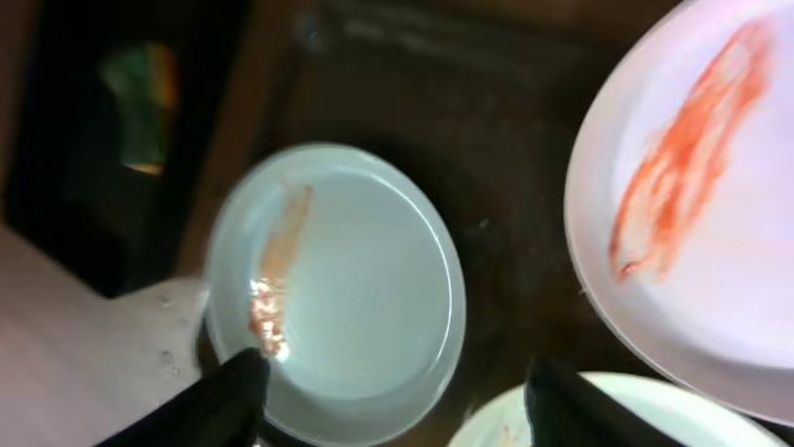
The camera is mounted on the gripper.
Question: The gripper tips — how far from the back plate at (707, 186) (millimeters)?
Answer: Roughly 187 mm

